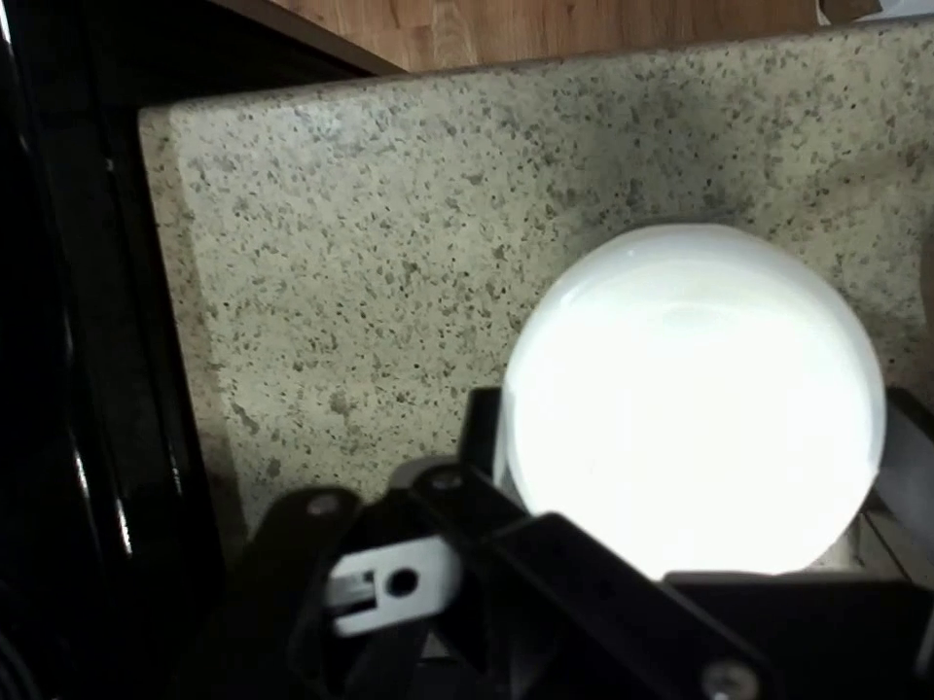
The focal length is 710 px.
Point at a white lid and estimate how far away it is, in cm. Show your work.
Location: (694, 411)
Edges: (534, 313), (865, 496)
Apparent size = √((865 − 534)² + (496 − 313)²) = 378 px
True size ≈ 8.3 cm
Depth = focal length × true size ÷ apparent size = 710 × 8.3 ÷ 378 = 15.6 cm
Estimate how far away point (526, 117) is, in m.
0.351
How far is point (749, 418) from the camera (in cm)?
15.5
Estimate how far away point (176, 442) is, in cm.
40.1
